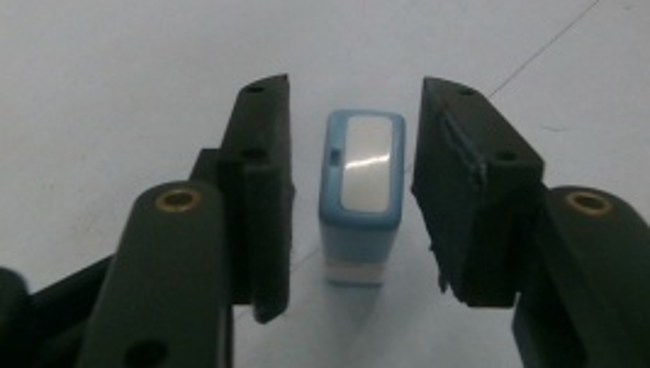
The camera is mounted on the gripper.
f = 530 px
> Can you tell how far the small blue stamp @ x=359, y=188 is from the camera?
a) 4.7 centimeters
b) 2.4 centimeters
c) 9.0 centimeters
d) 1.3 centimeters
c
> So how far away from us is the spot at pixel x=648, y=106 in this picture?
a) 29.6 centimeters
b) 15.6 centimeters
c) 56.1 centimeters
b
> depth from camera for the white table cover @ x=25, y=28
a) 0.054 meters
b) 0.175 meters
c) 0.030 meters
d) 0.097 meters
b
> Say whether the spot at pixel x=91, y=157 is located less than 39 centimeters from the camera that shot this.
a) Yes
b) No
a
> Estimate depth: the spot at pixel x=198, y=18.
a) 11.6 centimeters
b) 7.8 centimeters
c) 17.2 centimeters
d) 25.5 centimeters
c
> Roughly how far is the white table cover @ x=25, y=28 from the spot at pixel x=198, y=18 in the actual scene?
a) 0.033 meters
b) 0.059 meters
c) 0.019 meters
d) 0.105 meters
b
